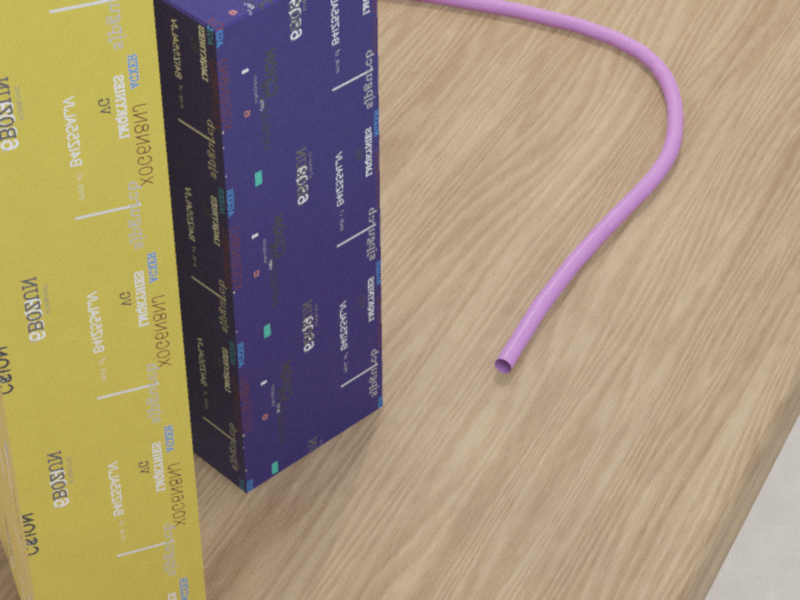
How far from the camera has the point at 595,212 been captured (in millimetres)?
910

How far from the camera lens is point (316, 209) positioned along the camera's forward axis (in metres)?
0.733

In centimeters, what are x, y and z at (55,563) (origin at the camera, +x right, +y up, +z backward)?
(-10.7, -8.2, -68.1)

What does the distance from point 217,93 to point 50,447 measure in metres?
0.120

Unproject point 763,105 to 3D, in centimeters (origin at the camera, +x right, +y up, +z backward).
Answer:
(16.1, 8.6, -97.0)

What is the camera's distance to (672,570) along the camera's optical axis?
75.2 cm

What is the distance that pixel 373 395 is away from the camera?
80.9 cm

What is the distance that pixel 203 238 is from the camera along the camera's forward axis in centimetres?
72.0

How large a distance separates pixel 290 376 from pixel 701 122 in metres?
0.279

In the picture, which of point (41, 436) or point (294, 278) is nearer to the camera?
point (41, 436)

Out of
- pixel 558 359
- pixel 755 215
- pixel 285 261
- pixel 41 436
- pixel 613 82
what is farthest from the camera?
pixel 613 82

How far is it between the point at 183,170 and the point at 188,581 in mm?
133

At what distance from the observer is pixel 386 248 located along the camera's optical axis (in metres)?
0.892

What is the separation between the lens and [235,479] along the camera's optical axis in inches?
30.80

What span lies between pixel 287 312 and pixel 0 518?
12.0 centimetres

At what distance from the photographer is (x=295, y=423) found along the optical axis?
30.79 inches

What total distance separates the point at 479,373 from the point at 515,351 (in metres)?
0.016

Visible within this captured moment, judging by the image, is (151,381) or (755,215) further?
(755,215)

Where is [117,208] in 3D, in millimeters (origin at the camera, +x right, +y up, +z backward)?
(-78, 25, -607)

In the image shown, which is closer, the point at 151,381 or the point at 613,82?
the point at 151,381

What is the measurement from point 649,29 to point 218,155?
1.252 feet

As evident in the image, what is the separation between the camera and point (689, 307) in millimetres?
862

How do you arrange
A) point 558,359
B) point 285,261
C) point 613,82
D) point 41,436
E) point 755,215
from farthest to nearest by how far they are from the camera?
1. point 613,82
2. point 755,215
3. point 558,359
4. point 285,261
5. point 41,436
